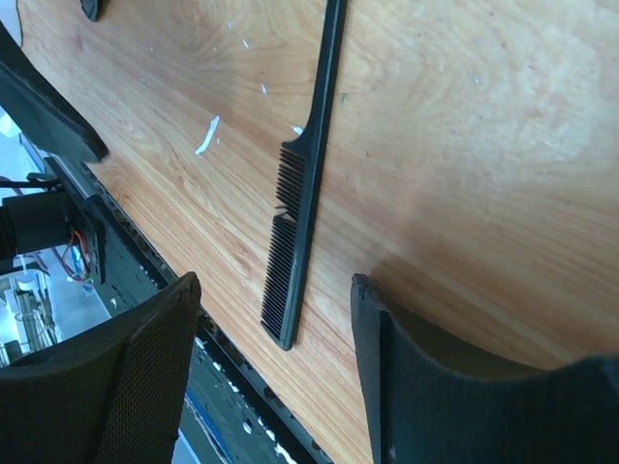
Give the depth of pixel <300, 162> relative to the camera. In m, please. 0.160 m
Which object, pixel <420, 160> or pixel <100, 357>, has more distance to the camera? Pixel <420, 160>
Quick one: depth of pixel <386, 316>? In m, please. 0.100 m
Give me the range from the camera to pixel <552, 295>. In m, please. 0.104 m
If you measured straight from pixel <300, 162> to pixel <100, 357> with a ruler, what would you get? In m, please. 0.106 m
Is pixel <471, 257> less than 0.05 m out from the lens? Write 1 for yes and 0 for no. 0
Tell me if pixel <163, 380> is nearer to the camera than 0.065 m. Write 1 for yes and 0 for no. 0
In the actual world, pixel <386, 316> is how far from pixel <163, 380>? In m, please. 0.057 m
